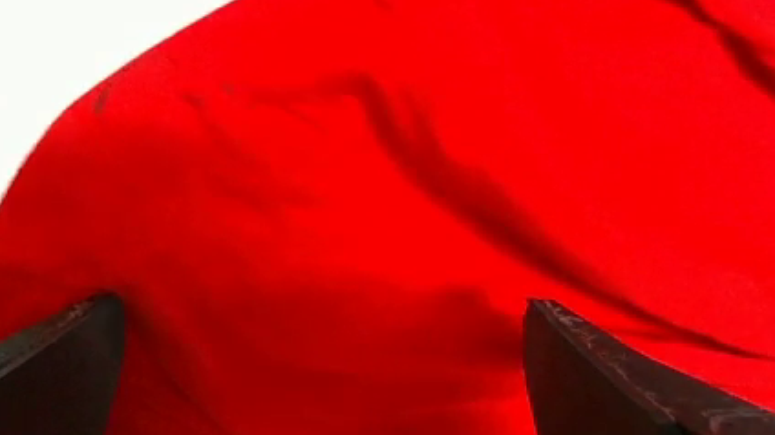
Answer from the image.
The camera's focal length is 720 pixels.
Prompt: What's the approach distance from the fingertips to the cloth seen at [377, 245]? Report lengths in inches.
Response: 0.7 in

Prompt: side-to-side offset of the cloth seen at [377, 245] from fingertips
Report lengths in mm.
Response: 13 mm right

